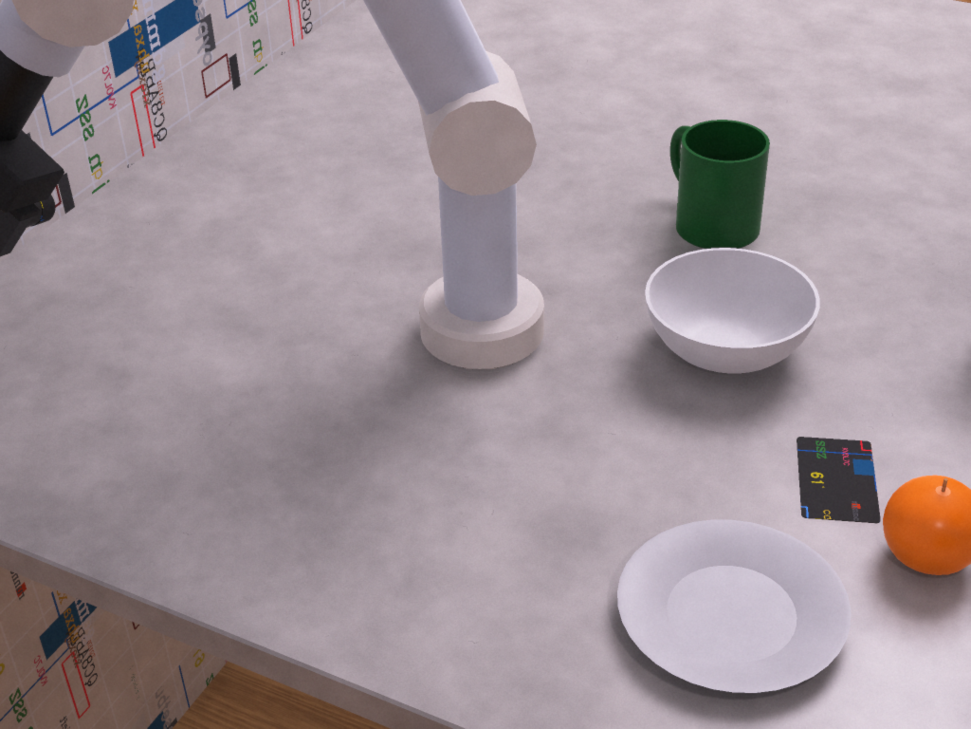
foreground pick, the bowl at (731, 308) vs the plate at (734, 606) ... plate
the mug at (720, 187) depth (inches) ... 48
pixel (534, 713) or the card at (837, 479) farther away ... card at (837, 479)
